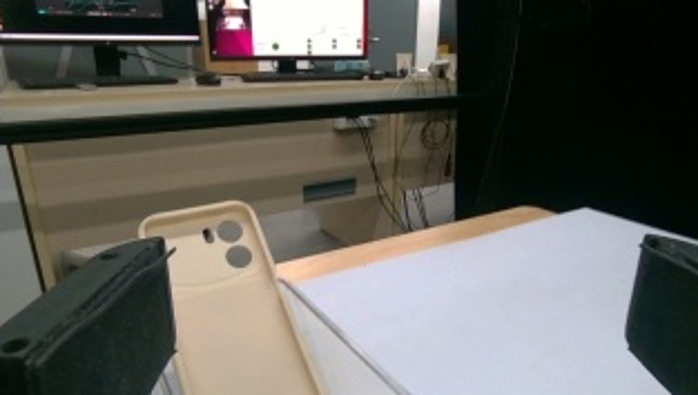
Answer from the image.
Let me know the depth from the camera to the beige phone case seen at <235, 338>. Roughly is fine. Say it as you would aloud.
three hundred four millimetres
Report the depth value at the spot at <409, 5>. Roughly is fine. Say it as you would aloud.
four thousand nine hundred one millimetres
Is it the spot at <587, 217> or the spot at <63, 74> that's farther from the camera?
the spot at <63, 74>
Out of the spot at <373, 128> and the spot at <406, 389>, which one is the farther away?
the spot at <373, 128>
